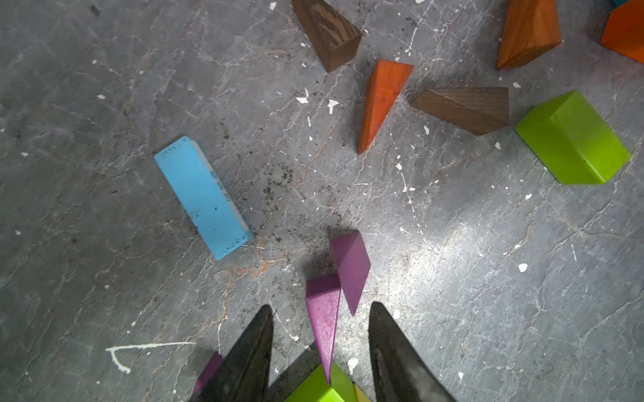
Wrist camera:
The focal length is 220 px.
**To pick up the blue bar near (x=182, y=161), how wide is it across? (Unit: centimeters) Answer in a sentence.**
The blue bar near (x=182, y=161) measures 3.1 centimeters across.

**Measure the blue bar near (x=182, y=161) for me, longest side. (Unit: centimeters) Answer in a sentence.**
A ruler laid along the blue bar near (x=182, y=161) would read about 8.6 centimeters.

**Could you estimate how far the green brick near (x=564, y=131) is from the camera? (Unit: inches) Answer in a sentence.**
The range from the camera to the green brick near (x=564, y=131) is 6.2 inches.

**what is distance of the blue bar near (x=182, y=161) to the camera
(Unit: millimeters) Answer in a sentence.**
Looking through the camera, the blue bar near (x=182, y=161) is about 164 millimeters away.

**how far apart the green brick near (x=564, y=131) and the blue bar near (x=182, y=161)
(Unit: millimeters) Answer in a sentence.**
As the crow flies, the green brick near (x=564, y=131) to the blue bar near (x=182, y=161) is 275 millimeters.

